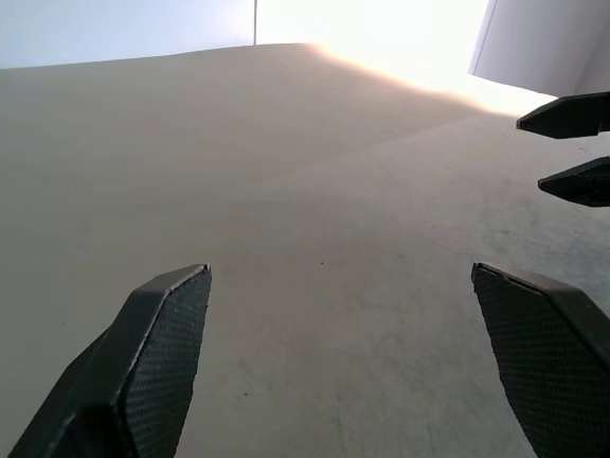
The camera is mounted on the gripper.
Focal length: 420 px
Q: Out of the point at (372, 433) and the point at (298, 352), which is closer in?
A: The point at (372, 433)
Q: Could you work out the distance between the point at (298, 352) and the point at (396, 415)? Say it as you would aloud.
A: Four centimetres
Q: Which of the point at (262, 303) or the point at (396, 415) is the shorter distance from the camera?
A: The point at (396, 415)
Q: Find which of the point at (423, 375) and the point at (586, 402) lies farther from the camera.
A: The point at (423, 375)
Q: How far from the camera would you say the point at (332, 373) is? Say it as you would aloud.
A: Sixteen centimetres
